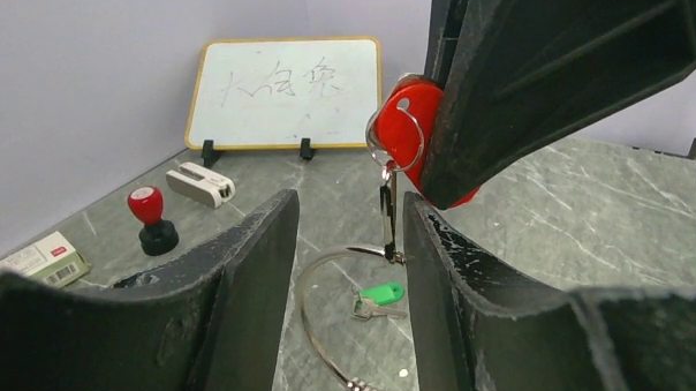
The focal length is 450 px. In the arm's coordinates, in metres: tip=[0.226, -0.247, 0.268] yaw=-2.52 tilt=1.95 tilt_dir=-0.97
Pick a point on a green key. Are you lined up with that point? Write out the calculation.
Green key: at (387, 293)
Spot straight below the gripper: below the picture
Gap right in the picture ≈ -0.003 m
Gap up in the picture ≈ 0.204 m
Picture right, in the arm's axes = (cos(yaw), sin(yaw)) = (cos(-2.52), sin(-2.52)) = (-0.813, -0.582)
Picture up, in the arm's axes = (-sin(yaw), cos(yaw)) = (0.582, -0.813)
Move = gap right × picture right + gap up × picture up = -0.003 × (-0.813, -0.582) + 0.204 × (0.582, -0.813) = (0.121, -0.164) m
Target = tip + move = (0.226, -0.247) + (0.121, -0.164) = (0.347, -0.411) m
Distance to move = √(0.121² + (-0.164)²) = 0.204 m
Lined up (within 0.02 m)? 0.204 ≥ 0.02, so no
